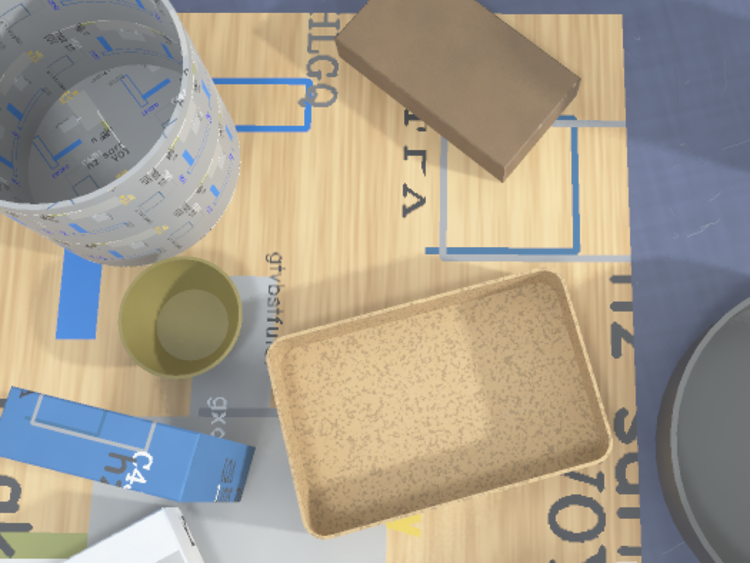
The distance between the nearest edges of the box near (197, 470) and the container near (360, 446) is 1.7 cm.
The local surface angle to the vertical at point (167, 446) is 90 degrees.
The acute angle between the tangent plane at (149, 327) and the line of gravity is 28 degrees.
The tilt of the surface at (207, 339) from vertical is 90 degrees.
